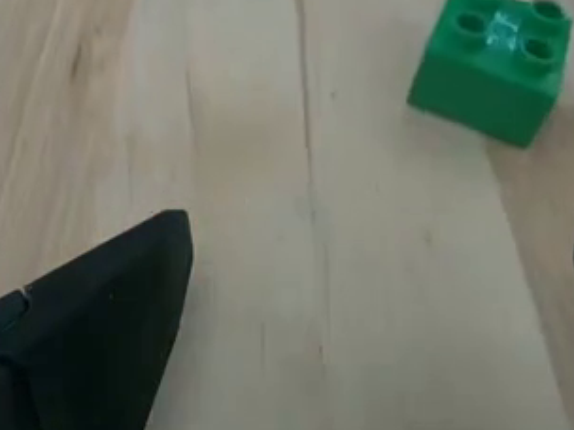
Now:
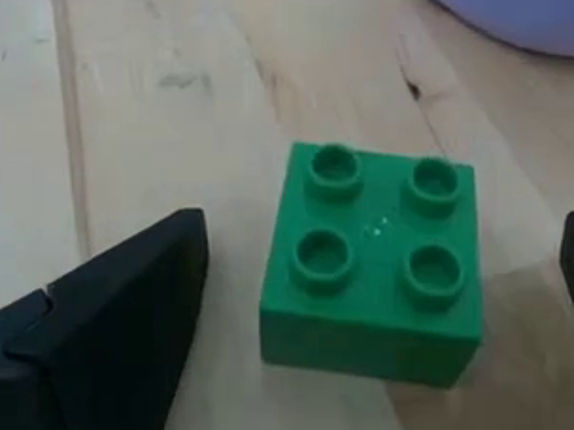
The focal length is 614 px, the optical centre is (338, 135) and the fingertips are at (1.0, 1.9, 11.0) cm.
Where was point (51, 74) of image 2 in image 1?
out of view
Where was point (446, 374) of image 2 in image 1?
[526, 133]
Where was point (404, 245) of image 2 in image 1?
[521, 38]
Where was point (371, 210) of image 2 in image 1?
[503, 17]
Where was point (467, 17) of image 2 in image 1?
out of view
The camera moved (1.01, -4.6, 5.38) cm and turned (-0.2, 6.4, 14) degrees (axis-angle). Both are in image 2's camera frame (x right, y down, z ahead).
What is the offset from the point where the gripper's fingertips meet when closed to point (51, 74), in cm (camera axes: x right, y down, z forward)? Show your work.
Same point in image 1: out of view, so can't triangulate
Estimated depth ≈ 13.8 cm
Right of the camera = (x - centre x) * depth / focal length = (51 - 338) * 13.8 / 614 = -6.5 cm
Down from the camera = (y - centre y) * depth / focal length = (74 - 135) * 13.8 / 614 = -1.4 cm
Offset = (right, down, depth) - fingertips = (-6.5, -1.4, 13.8) - (1.0, 1.9, 11.0) = (-7.5, -3.3, 2.8) cm
Between the fingers? no
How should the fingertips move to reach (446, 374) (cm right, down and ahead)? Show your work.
Same point in image 1: (526, 133)
Lens distortion: small
Without the rotation = (526, 133) rotated by (0.2, -6.4, -14) degrees = (448, 95)
Parallax in y = 95 - 374 = -279 px
Pixels from centre = 95 - 135 = -40 px
Depth = (focal length * move down - pixels from centre * move ahead) / parallax = (614 * (-4.6) - (-40) * 5.38) / (-279) = (-2824.4 - (-215.2)) / (-279) = -2609.2 / (-279) = 9.4 cm
Right of the camera = (x - centre x) * depth / focal length = (446 - 338) * 9.4 / 614 = 1.7 cm
Down from the camera = (y - centre y) * depth / focal length = (374 - 135) * 9.4 / 614 = 3.7 cm
Offset = (right, down, depth) - fingertips = (1.7, 3.7, 9.4) - (1.0, 1.9, 11.0) = (0.7, 1.8, -1.6) cm
Between the fingers? maybe
